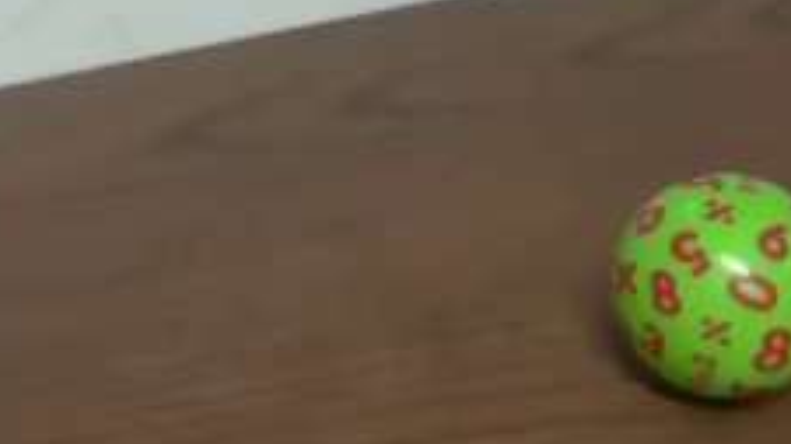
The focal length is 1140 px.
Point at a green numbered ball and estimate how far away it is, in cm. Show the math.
Position in the image: (729, 288)
Opposite edges: (700, 180), (754, 394)
Size in pixels = √((754 - 700)² + (394 - 180)²) = 221 px
Actual size ≈ 6.2 cm
Distance = focal length · actual size / size in pixels = 1140 · 6.2 / 221 = 32.0 cm
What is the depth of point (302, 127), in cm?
52.2
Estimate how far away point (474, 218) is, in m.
0.444
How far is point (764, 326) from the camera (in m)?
0.311
